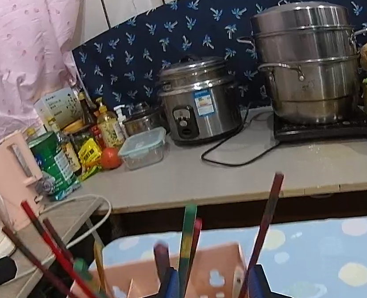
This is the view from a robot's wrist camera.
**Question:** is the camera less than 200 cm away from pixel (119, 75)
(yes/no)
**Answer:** Yes.

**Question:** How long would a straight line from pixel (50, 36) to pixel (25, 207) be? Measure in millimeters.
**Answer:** 1029 mm.

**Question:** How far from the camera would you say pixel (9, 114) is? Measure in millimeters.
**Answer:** 863 mm.

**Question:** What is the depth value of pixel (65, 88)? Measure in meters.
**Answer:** 1.190 m.

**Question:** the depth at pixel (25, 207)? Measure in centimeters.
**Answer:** 24.3 cm.

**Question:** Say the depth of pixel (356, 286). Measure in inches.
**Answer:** 11.0 in.

